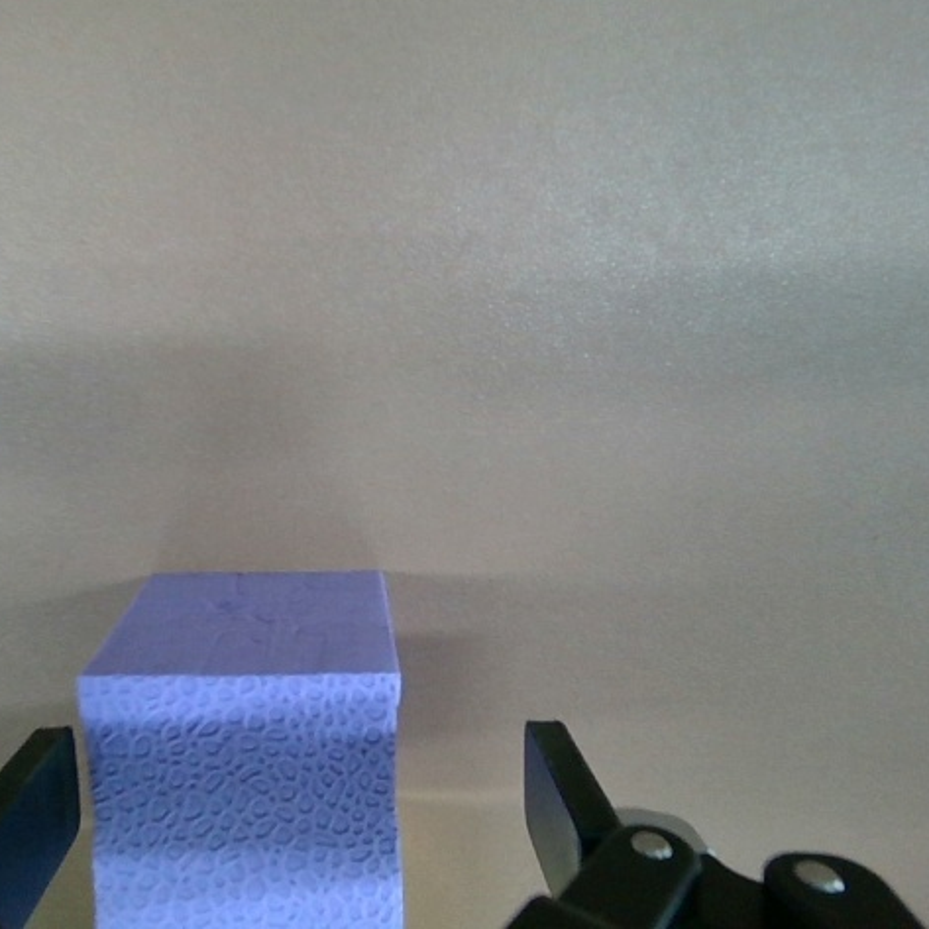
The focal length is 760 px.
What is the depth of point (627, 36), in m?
0.173
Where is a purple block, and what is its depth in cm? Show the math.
Pixel: (240, 694)
Endpoints: (89, 752), (394, 750)
Size in pixels = √((394 - 89)² + (752 - 750)²) = 305 px
Physical size ≈ 5.5 cm
Distance = focal length · physical size / size in pixels = 760 · 5.5 / 305 = 13.7 cm
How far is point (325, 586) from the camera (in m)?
0.186
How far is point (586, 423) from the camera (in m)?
0.190
